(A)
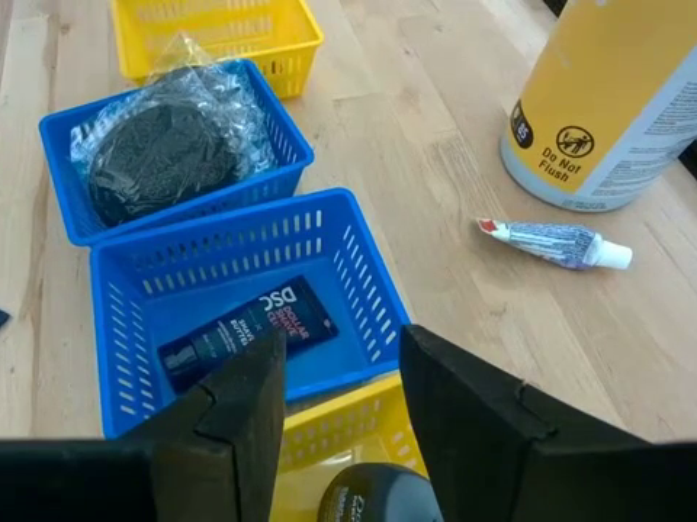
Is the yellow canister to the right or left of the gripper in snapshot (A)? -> right
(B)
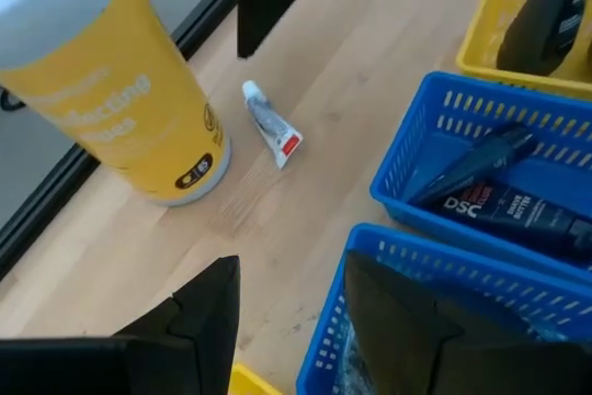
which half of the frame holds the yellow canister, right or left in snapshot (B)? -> left
